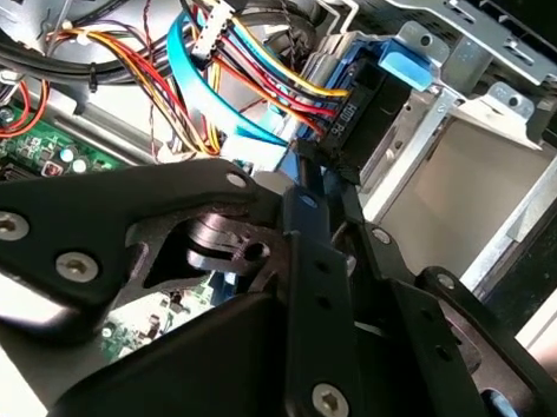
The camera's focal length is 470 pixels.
> Need depth of pixel x=353, y=137 from the camera. Use centimeters.
About 16.1 centimeters from the camera.
> what is distance between pixel x=447, y=217 and pixel x=249, y=249
Use centimeters.
roughly 15.8 centimeters
> Pixel x=84, y=277 — depth (centimeters)?
Its depth is about 6.9 centimeters.
> Compare the depth of pixel x=249, y=249 and pixel x=297, y=1. Which is farther?
I'd go with pixel x=297, y=1.
> Calculate the distance from pixel x=353, y=137 to pixel x=84, y=277. Use centimeters.
It comes to 11.2 centimeters.
> How far apart, point to point, are pixel x=128, y=71 and pixel x=8, y=94 (centimeters)?
About 8.5 centimeters.
